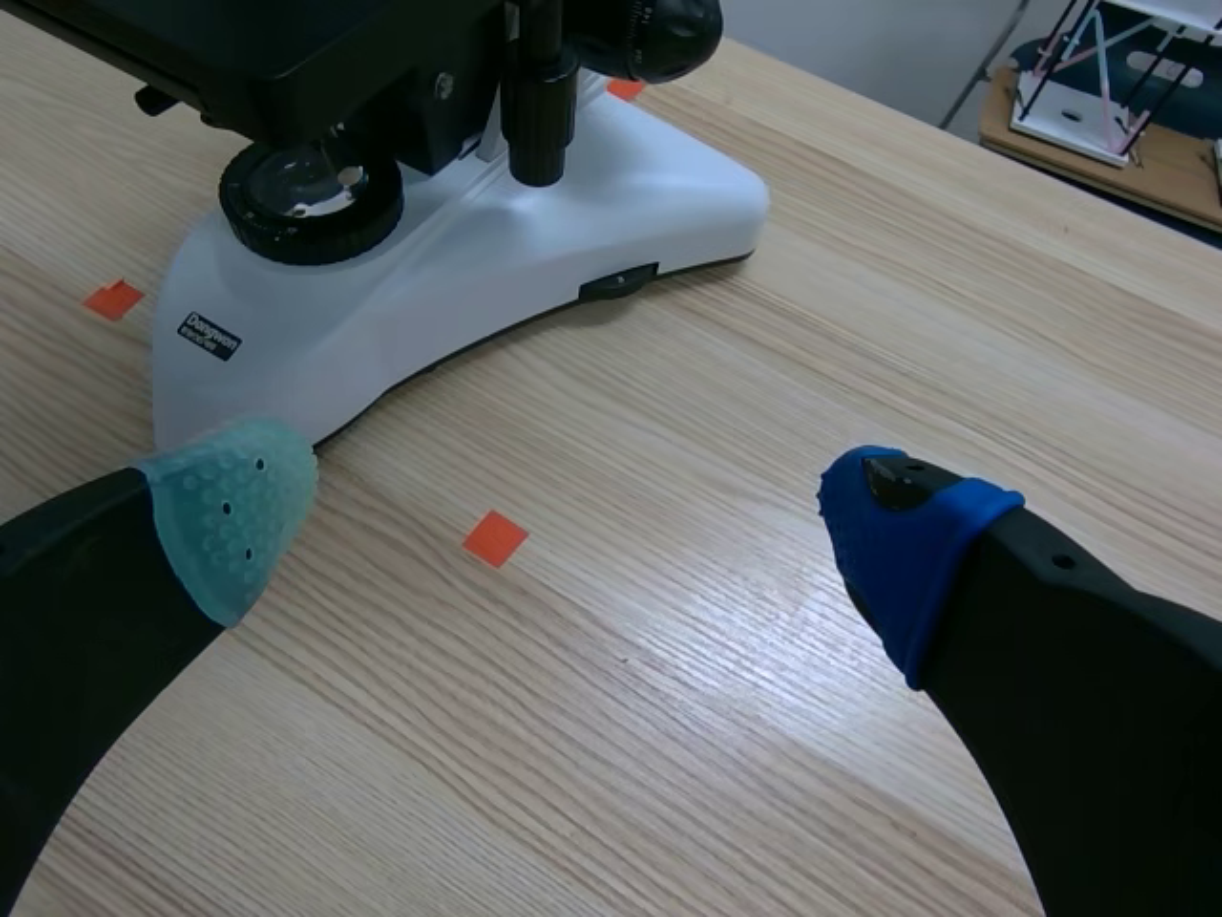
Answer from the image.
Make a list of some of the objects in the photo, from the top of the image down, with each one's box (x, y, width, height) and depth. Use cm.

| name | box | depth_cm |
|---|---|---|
| white metal rack | [1012, 0, 210, 166] | 101.5 |
| orange tape square | [84, 279, 59, 42] | 34.2 |
| orange tape square | [464, 512, 65, 55] | 30.6 |

